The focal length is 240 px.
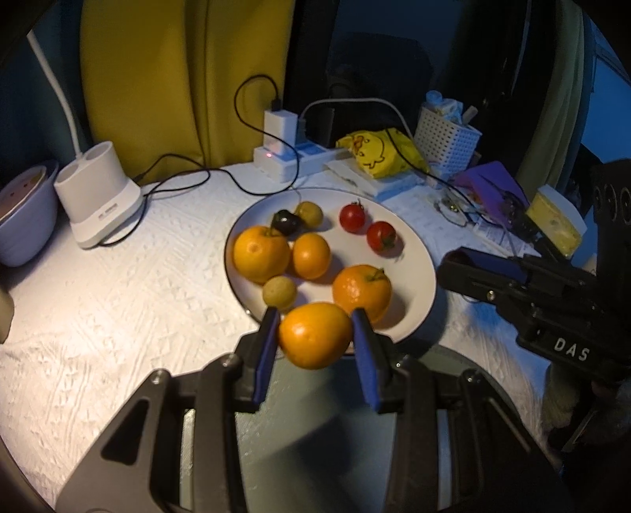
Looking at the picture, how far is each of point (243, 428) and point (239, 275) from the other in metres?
0.107

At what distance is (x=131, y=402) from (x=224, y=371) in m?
0.036

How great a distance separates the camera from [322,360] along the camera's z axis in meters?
0.099

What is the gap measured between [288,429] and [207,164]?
337 mm

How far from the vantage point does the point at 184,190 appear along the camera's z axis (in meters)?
0.268

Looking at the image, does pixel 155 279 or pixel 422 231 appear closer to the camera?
pixel 155 279

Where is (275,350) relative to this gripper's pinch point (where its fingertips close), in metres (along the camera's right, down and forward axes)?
(-0.017, 0.007, -0.030)

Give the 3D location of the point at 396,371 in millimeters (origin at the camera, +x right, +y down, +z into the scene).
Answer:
(29, 41, 74)

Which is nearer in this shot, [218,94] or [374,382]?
[374,382]

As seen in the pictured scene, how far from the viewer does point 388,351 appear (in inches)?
3.34

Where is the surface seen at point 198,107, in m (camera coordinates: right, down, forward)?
(-0.146, -0.188, 0.241)

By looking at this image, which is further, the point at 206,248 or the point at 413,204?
the point at 413,204

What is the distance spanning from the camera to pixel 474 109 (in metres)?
0.314

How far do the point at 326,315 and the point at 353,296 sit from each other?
0.055m

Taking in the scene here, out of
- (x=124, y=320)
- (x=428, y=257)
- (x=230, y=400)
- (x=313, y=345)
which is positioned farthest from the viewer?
(x=428, y=257)

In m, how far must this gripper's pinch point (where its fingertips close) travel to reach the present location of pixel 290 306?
0.045

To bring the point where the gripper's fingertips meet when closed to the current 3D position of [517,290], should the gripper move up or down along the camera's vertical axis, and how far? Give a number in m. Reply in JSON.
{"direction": "up", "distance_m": 0.017}

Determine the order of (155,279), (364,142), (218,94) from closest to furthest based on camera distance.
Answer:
(155,279) → (218,94) → (364,142)

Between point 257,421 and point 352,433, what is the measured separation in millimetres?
60

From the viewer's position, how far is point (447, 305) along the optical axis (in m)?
0.205

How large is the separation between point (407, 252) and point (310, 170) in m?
0.178

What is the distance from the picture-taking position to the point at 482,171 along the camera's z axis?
1.210 ft

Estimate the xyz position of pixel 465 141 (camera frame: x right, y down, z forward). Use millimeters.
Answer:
(274, -206, 341)

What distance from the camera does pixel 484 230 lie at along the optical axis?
0.957 ft

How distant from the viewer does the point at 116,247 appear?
0.189 meters

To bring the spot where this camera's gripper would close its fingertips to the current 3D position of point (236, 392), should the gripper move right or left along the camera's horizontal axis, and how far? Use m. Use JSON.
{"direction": "left", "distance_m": 0.025}

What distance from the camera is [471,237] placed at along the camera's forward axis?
0.288 m
